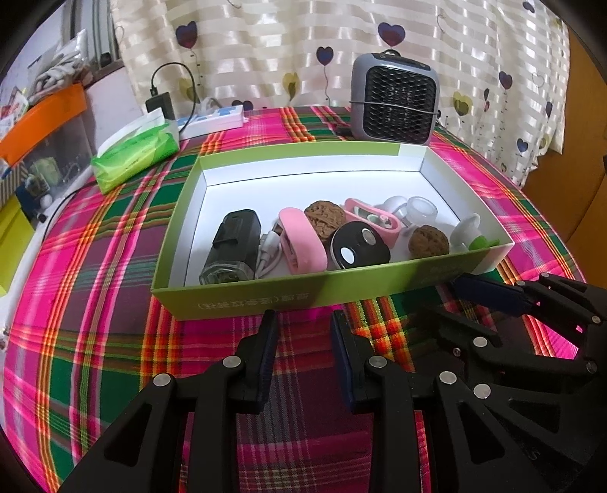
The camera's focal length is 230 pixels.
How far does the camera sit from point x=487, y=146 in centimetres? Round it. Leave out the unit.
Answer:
58
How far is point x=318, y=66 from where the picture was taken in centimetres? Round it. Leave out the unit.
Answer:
36
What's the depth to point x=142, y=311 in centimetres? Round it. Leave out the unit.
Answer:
13
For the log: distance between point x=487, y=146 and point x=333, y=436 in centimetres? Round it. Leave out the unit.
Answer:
95
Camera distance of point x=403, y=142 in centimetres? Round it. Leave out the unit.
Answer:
26
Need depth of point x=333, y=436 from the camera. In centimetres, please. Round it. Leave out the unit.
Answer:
9
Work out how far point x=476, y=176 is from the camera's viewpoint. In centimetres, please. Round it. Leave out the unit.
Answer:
25
